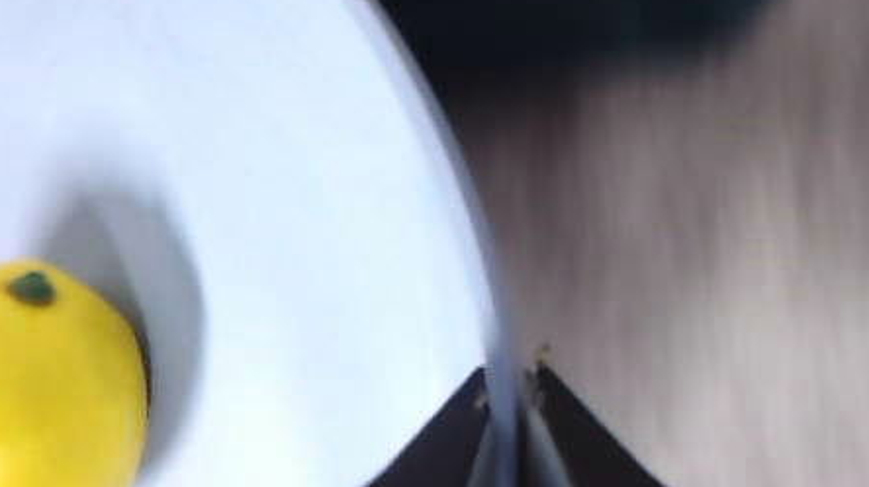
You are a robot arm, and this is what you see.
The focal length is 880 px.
Prompt: How far must you still advance to be level with the plate near (x=458, y=223)?
[1] 2.3cm
[2] 3.7cm
[3] 9.6cm
[4] 6.0cm
Response: 1

Prompt: Give the up/down error between the gripper's forward axis and the plate near (x=458, y=223), measured in the wrist camera view.
[1] down 2.2cm
[2] up 2.2cm
Response: 2

